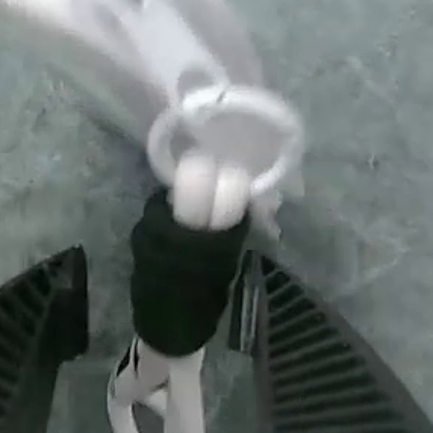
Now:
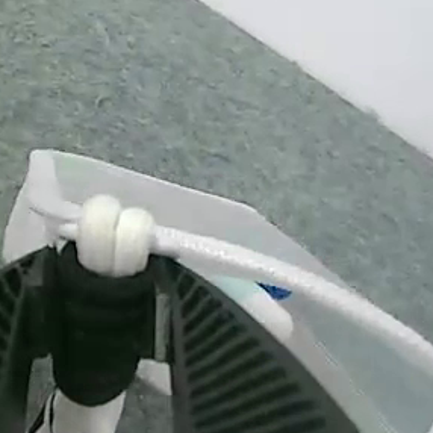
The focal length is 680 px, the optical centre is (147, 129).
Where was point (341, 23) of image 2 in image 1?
out of view
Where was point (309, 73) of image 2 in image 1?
out of view
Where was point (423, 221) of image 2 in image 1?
out of view
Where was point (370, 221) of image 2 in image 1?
out of view
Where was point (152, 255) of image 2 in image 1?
moved
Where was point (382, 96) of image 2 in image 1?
out of view
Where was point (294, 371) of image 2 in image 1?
on the gripper
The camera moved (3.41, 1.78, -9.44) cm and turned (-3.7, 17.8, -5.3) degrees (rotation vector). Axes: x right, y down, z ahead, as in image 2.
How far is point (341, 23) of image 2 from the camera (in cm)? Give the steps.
Match in image 1: out of view, so can't triangulate
Depth: about 54.0 cm
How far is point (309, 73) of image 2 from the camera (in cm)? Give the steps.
Match in image 1: out of view, so can't triangulate
Depth: about 57.0 cm
